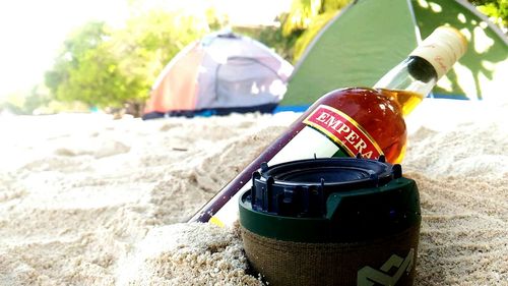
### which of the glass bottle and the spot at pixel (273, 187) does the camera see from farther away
The glass bottle

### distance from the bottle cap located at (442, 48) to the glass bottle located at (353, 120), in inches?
4.3 inches

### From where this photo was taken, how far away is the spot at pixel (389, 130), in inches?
23.2 inches

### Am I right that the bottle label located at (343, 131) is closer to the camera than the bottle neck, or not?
Yes

